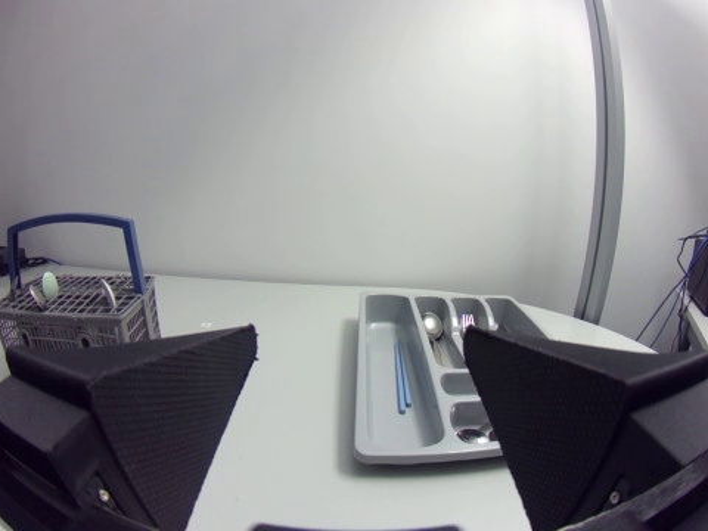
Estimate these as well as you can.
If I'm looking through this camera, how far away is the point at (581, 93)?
about 27.8 in

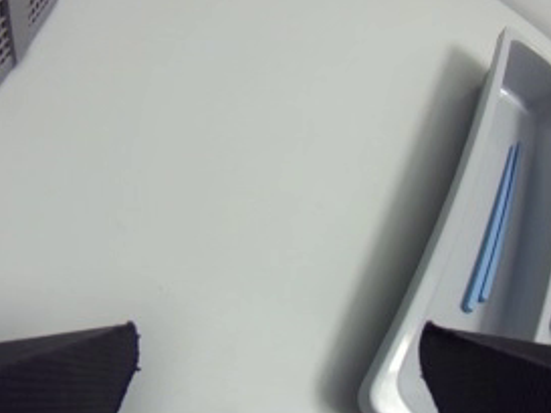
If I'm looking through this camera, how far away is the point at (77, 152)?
about 9.7 in

